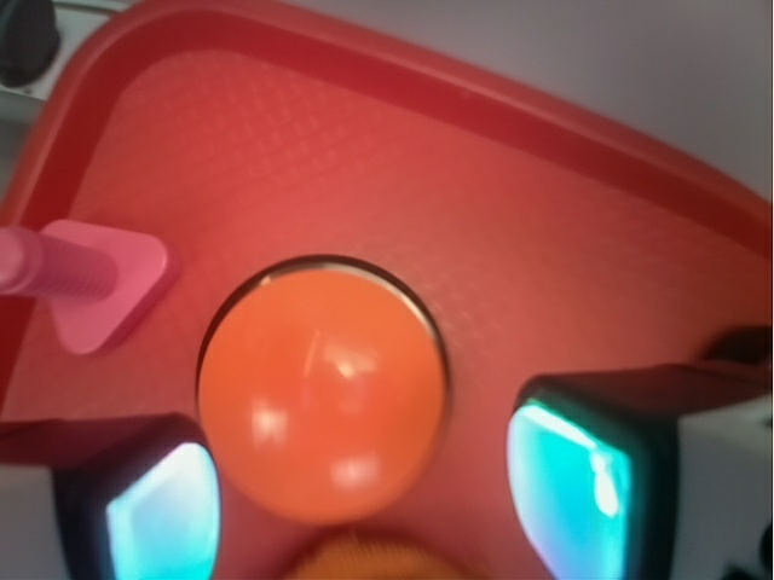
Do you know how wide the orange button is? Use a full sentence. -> To grasp the orange button, the gripper must open about 0.070 m.
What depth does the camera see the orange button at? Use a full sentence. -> Relative to the camera, the orange button sits at a depth of 0.111 m.
